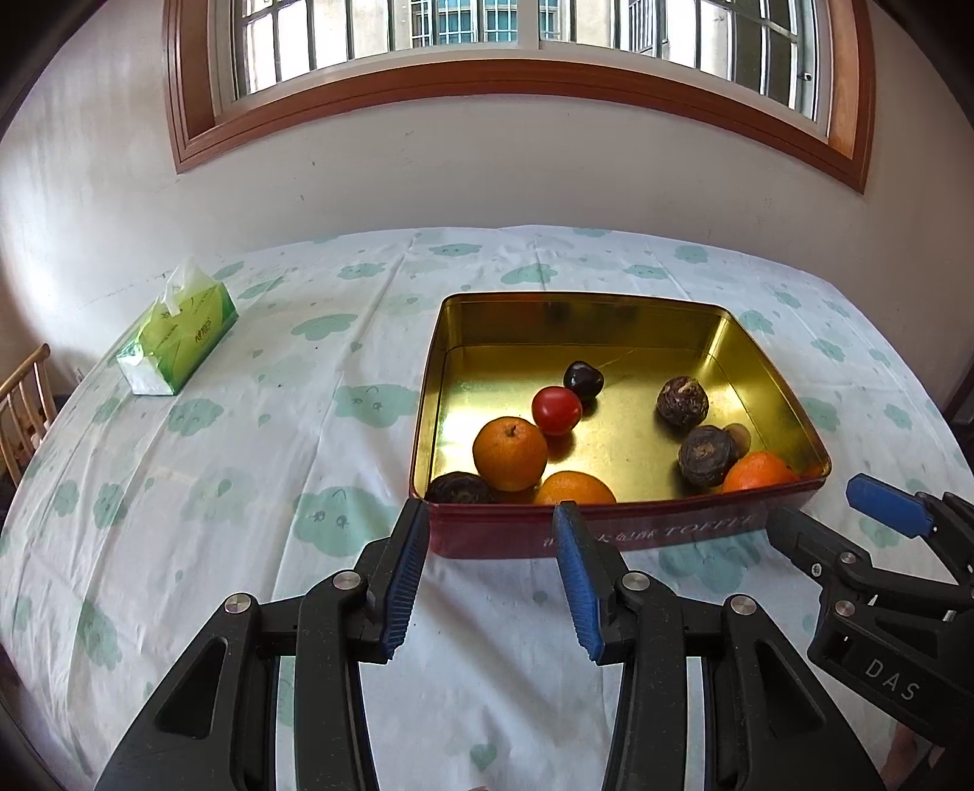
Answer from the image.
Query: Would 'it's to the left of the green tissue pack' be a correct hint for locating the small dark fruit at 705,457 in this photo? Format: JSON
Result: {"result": "no"}
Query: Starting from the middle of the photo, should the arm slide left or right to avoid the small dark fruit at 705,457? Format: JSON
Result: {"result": "left"}
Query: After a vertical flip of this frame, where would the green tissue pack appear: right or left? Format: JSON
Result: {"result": "left"}
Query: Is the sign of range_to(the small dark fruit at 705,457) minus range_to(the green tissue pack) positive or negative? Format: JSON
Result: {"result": "negative"}
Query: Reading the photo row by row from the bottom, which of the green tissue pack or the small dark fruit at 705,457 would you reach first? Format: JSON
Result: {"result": "the small dark fruit"}
